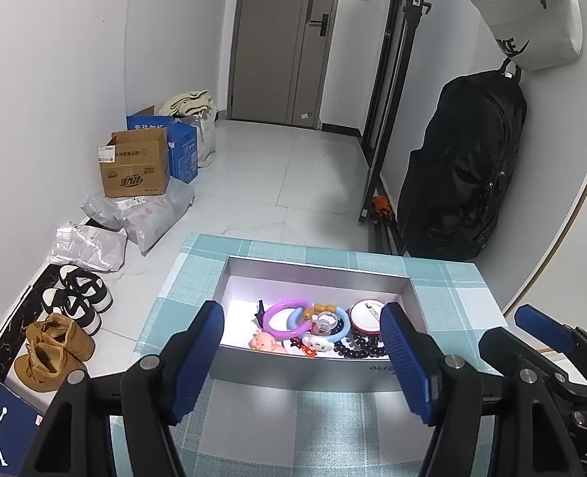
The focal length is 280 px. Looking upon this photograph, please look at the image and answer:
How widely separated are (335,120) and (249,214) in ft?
5.206

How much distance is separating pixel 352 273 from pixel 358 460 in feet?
0.560

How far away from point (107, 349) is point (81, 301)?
0.150 m

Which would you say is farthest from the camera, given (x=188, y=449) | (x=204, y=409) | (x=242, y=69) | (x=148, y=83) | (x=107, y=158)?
(x=242, y=69)

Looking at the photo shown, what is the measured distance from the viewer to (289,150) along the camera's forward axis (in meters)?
1.835

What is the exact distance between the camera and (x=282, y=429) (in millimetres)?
181

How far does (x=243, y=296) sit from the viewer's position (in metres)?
0.277

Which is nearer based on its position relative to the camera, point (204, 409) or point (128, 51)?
point (204, 409)

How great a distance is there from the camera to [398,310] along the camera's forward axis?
0.338 ft

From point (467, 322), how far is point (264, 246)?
284mm

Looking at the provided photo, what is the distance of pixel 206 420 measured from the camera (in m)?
0.177

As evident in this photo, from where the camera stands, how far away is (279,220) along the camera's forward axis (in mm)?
1161

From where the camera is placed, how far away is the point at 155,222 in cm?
90.1

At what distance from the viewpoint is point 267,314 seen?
0.850 ft

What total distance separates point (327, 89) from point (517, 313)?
239.8 centimetres

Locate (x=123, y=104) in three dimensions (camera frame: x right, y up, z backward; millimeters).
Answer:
(-755, 589, -944)

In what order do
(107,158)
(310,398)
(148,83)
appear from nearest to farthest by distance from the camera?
(310,398)
(107,158)
(148,83)

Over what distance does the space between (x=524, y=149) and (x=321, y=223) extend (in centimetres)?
87.3

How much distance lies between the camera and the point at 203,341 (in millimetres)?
89

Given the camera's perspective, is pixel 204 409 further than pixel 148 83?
No

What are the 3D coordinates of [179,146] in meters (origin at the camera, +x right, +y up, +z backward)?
(-0.512, 0.407, -1.106)

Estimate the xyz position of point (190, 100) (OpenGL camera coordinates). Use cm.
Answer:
(-51.0, 67.8, -117.1)

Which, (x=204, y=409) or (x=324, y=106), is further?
(x=324, y=106)
